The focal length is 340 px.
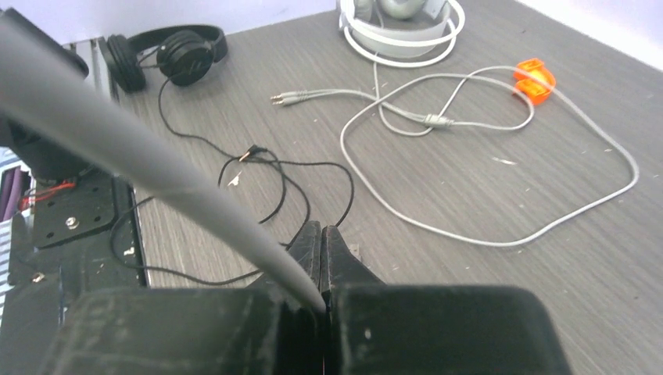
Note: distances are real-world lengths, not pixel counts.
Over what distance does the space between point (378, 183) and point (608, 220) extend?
222 mm

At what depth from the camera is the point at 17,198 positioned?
0.344 metres

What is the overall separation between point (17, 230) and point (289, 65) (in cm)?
37.3

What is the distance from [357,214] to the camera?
0.329m

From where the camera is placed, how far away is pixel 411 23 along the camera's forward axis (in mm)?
576

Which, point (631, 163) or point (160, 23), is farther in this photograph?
point (160, 23)

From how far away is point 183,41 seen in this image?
418 mm

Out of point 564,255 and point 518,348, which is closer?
point 518,348

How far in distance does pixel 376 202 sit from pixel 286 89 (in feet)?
0.724

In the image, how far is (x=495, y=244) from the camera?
29.5cm

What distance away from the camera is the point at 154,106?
1.446 ft

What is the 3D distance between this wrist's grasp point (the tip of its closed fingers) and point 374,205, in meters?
0.192

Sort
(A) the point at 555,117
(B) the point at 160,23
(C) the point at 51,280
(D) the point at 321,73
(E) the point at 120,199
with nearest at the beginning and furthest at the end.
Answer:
(C) the point at 51,280
(E) the point at 120,199
(A) the point at 555,117
(D) the point at 321,73
(B) the point at 160,23

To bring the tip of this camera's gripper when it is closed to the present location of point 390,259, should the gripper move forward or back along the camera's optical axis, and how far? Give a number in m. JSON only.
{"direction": "forward", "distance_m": 0.148}

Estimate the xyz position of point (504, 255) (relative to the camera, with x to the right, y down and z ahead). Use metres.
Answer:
(0.157, 0.057, 0.298)

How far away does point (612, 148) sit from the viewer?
1.252 ft

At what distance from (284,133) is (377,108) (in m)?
0.123

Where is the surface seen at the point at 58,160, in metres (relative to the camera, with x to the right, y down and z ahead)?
(-0.260, -0.030, 0.323)

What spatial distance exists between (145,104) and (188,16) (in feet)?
0.802

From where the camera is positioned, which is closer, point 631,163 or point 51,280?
point 51,280

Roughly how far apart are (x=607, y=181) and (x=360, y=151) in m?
0.261

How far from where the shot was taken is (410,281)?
285 millimetres

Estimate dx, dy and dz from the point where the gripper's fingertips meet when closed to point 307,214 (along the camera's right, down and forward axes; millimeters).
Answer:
(-16, 4, 179)

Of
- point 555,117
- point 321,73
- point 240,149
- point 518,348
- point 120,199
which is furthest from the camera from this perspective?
point 321,73

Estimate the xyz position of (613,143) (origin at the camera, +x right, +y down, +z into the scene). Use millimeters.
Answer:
(323, -55, 378)

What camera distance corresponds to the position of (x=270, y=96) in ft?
1.478

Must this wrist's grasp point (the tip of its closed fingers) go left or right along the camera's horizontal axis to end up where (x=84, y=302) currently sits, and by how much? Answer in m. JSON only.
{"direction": "left", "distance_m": 0.022}
